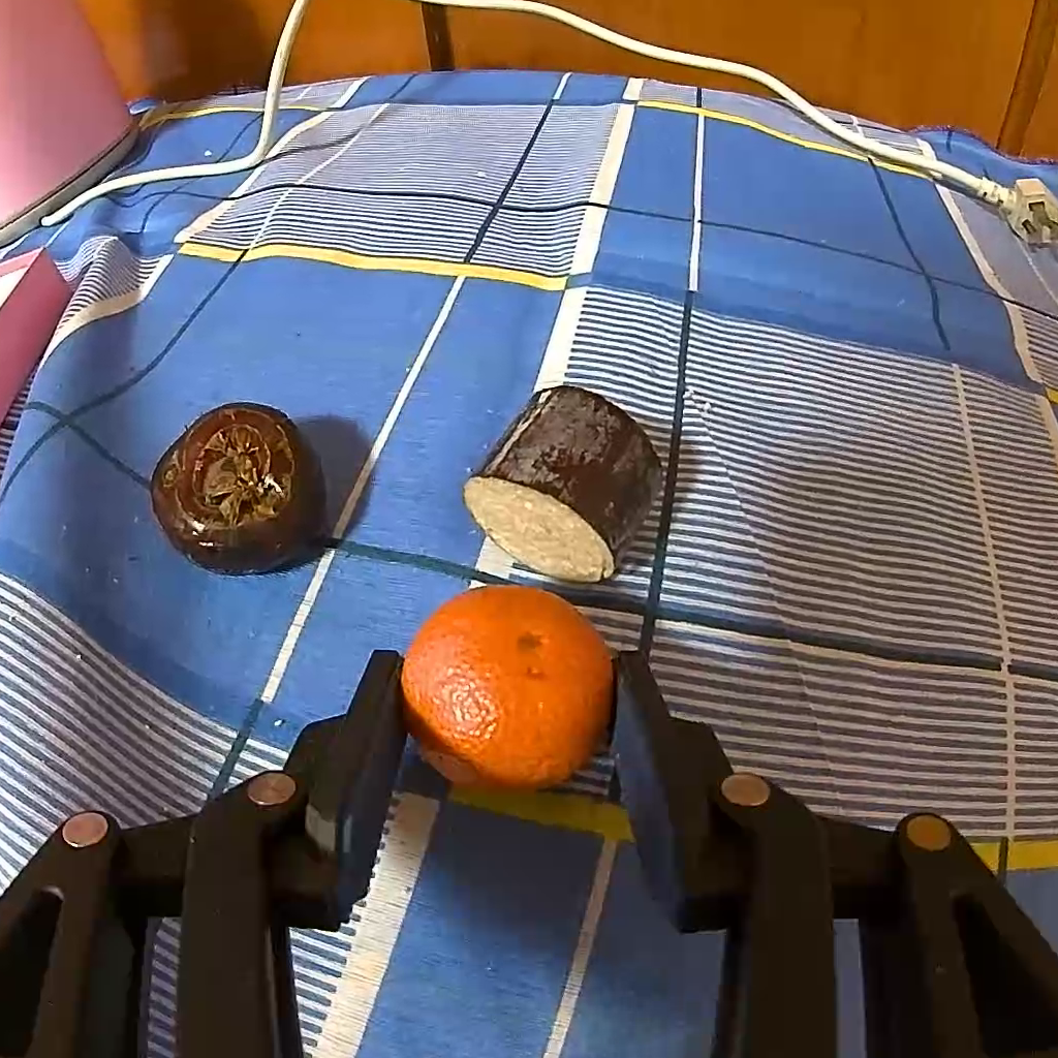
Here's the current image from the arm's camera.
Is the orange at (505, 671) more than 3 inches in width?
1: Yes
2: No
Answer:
2: No
